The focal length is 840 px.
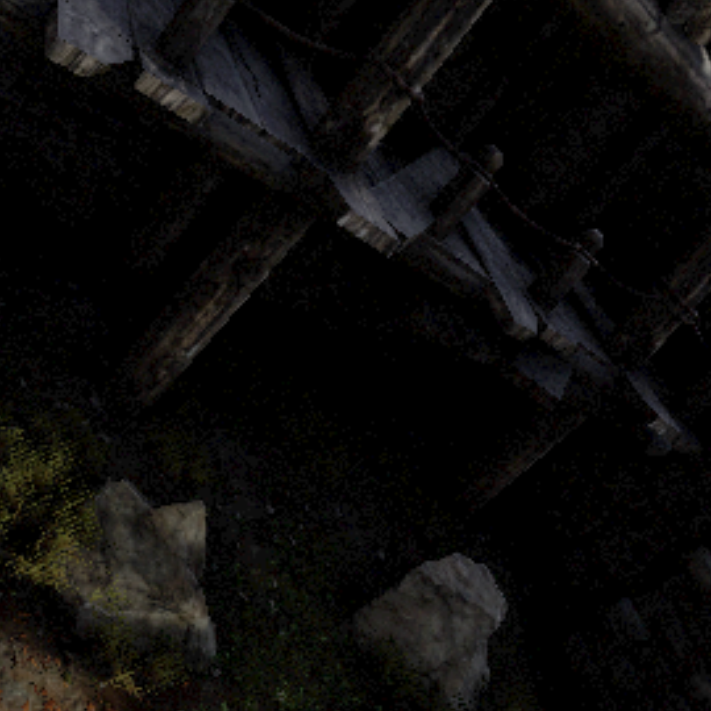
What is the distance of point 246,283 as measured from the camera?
20.7ft

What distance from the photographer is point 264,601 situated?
6.23m

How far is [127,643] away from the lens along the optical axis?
495cm

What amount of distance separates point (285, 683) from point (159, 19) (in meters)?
4.57

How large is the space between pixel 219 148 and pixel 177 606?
116 inches

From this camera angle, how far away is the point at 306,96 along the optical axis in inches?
265

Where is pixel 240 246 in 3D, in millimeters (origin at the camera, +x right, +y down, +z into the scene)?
(-899, -820, 6196)

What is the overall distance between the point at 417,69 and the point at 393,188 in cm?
105

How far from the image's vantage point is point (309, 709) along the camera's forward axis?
5.68 meters

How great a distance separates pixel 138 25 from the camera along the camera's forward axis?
5154 millimetres

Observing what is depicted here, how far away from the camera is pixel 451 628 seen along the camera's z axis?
23.0 feet

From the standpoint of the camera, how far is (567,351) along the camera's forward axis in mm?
7799

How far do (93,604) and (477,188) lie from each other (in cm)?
422

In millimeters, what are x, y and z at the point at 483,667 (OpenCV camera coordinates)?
(1032, 2753, 7929)

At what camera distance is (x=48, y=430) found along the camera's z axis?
18.9 ft

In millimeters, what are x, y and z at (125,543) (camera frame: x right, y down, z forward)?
(-1511, 1203, 5278)
